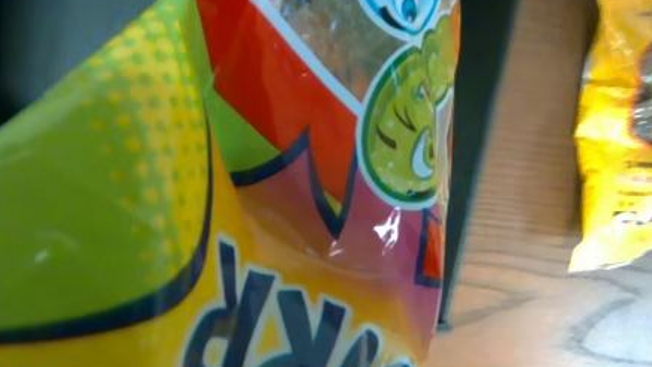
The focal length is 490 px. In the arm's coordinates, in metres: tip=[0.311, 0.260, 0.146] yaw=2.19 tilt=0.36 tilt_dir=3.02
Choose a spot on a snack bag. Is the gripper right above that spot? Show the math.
Snack bag: at (143, 229)
Going straight down, the gripper lands at: (242, 171)
Offset right in the picture ≈ -0.028 m
Offset up in the picture ≈ 0.032 m (measured in the arm's xy plane; from this camera angle, the point appears below the landing spot)
Picture right, in the arm's axes = (cos(yaw), sin(yaw)) = (cos(2.19), sin(2.19)) = (-0.580, 0.814)
Picture up, in the arm's axes = (-sin(yaw), cos(yaw)) = (-0.814, -0.580)
Move = offset right * picture right + offset up * picture up = -0.028 * (-0.580, 0.814) + 0.032 * (-0.814, -0.580) = (-0.010, -0.041) m
Goal = tip + move = (0.311, 0.260) + (-0.010, -0.041) = (0.301, 0.219) m
Length of the move = sqrt((-0.010)^2 + (-0.041)^2) = 0.042 m
Lined up (within 0.02 m)? 0.042 >= 0.02, so no
